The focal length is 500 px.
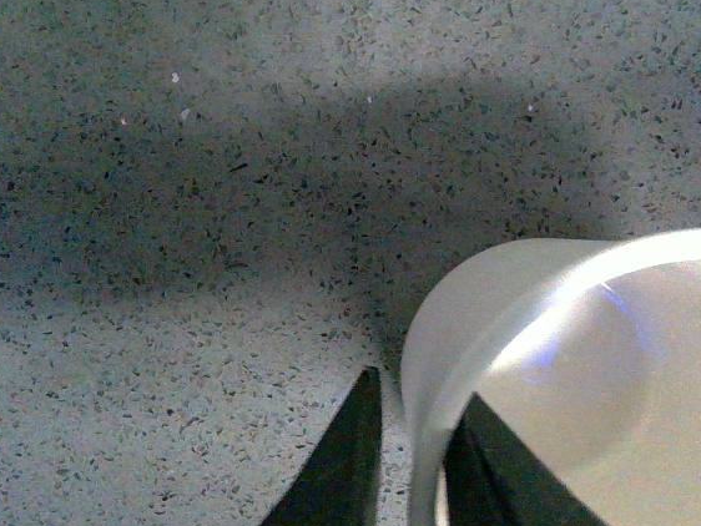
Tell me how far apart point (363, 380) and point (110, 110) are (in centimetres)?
12.3

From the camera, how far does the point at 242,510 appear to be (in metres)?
0.168

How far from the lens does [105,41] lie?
0.517 feet

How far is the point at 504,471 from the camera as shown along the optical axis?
6.9 centimetres

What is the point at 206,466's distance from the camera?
16.7cm

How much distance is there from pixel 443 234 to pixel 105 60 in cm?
11.9

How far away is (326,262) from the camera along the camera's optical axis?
0.161m

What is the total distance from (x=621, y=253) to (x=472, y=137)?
0.292ft

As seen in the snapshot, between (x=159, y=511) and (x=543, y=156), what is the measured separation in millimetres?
175

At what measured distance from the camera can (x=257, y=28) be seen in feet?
0.514

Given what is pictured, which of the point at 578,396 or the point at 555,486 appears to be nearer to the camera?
the point at 555,486

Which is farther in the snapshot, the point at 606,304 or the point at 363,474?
the point at 606,304

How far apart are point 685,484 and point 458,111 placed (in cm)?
12.8

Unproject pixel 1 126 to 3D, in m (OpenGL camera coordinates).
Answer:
(-0.110, 0.043, -0.159)

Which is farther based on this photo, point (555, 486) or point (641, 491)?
point (641, 491)

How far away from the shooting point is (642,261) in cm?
7.6

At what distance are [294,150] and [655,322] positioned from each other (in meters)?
0.123

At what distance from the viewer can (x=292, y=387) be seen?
16.4 cm

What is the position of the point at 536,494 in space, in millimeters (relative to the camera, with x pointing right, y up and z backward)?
(25, -31, -65)

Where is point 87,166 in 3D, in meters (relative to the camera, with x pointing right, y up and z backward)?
(-0.083, 0.030, -0.159)

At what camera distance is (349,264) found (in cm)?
16.1
